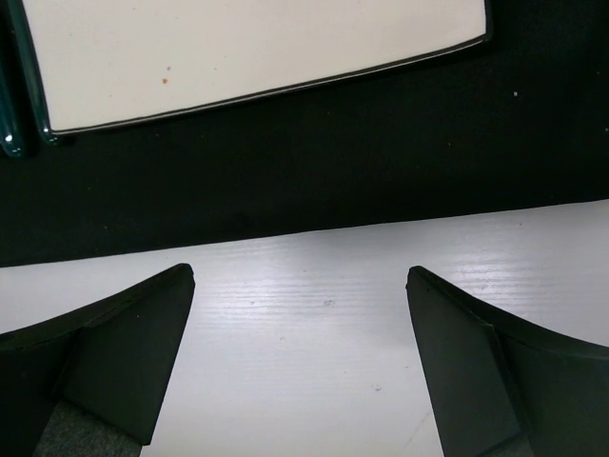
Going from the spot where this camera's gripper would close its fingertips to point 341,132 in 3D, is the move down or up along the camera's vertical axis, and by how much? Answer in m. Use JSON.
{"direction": "up", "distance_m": 0.064}

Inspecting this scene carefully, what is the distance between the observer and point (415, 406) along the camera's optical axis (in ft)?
0.72

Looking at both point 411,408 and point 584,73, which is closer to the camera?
point 584,73

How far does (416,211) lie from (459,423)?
0.10 metres

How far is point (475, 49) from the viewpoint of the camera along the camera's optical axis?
6.27 inches

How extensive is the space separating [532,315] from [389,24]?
15.9 cm

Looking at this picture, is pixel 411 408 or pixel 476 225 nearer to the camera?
pixel 476 225

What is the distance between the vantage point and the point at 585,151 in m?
0.16

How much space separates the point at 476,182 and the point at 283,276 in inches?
4.46

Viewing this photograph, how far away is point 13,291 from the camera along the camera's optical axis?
0.26m

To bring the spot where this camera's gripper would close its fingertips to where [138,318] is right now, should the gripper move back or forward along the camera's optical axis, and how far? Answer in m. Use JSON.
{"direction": "back", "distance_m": 0.043}

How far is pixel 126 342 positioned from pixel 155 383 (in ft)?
0.08

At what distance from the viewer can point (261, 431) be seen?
247 mm

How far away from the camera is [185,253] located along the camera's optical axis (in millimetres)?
224

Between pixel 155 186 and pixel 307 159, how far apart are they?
0.288 feet

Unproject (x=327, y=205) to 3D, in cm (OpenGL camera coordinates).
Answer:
(0.7, 1.0, -18.9)

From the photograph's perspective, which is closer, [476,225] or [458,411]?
[458,411]

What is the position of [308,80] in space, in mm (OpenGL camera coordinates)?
(-2, 65, -166)

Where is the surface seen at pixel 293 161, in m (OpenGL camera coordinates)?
(-0.010, 0.032, -0.187)

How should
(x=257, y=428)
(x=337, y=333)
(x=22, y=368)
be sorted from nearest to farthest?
(x=22, y=368)
(x=337, y=333)
(x=257, y=428)

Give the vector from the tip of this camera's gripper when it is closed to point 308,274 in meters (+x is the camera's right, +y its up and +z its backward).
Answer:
(0.003, -0.008, -0.062)

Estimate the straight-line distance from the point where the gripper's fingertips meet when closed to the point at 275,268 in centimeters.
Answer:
6.7

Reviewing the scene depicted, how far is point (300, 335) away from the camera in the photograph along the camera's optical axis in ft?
0.73

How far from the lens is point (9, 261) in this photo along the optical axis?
23.9 centimetres

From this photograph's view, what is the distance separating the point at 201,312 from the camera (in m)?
0.23

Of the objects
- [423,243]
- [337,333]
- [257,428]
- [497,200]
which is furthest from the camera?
[257,428]

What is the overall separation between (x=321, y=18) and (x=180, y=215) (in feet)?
0.41
